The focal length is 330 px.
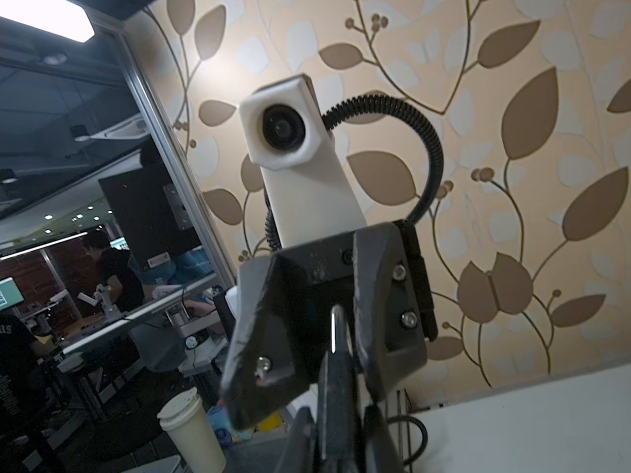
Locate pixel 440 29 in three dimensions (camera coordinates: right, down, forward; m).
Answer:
(0.230, -0.353, 0.580)

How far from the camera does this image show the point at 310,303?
0.575 feet

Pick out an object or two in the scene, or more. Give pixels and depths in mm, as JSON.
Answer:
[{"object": "dark padlock", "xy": [334, 397], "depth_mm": 87}]

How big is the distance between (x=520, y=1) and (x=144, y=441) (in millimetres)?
1799

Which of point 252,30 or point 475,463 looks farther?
point 252,30

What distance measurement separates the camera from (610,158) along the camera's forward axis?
0.566 meters

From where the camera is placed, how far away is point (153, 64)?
717 millimetres

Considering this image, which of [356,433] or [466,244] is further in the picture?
[466,244]

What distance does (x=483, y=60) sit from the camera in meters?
0.576

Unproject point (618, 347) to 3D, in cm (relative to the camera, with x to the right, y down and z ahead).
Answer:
(64.4, 22.1, 64.1)

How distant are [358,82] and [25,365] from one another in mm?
2649

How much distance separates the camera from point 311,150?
6.37 inches

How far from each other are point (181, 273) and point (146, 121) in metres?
0.387

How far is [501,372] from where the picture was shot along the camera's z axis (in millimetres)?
709

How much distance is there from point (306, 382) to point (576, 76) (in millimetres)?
696

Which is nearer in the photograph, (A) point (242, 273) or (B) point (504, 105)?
(A) point (242, 273)

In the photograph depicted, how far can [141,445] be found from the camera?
4.599 feet

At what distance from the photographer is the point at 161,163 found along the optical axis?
861 mm
